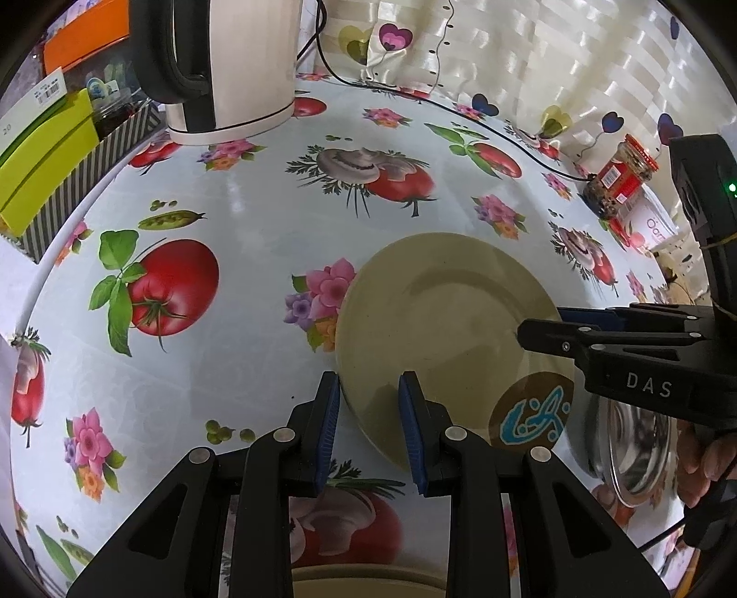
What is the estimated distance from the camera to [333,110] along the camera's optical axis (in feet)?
0.86

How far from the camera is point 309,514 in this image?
0.11 metres

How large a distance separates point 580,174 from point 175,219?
57.0 centimetres

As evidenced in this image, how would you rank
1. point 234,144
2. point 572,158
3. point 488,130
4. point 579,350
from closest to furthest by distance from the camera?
point 579,350 < point 234,144 < point 488,130 < point 572,158

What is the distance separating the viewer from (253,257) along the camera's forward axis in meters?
0.16

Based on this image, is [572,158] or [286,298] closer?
[286,298]

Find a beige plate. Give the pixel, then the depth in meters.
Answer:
(442,318), 0.154 meters

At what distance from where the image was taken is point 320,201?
0.19 metres

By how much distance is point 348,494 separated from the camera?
113mm

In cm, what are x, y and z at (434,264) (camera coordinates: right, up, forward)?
(4.0, 2.6, 16.2)

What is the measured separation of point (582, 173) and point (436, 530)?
56.1 centimetres

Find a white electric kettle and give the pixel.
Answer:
(221, 69)

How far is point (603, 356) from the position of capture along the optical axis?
76mm

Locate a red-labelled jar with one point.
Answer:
[617,180]

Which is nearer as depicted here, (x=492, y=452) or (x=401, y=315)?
(x=492, y=452)

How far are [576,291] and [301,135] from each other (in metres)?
0.29

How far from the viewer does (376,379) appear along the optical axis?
0.12 meters

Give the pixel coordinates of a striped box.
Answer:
(84,173)

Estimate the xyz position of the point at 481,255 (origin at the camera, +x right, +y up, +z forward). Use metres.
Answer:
(0.074, 0.035, 0.169)

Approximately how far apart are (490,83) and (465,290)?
0.36 metres

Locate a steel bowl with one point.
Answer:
(631, 442)

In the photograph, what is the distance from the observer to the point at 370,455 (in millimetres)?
124
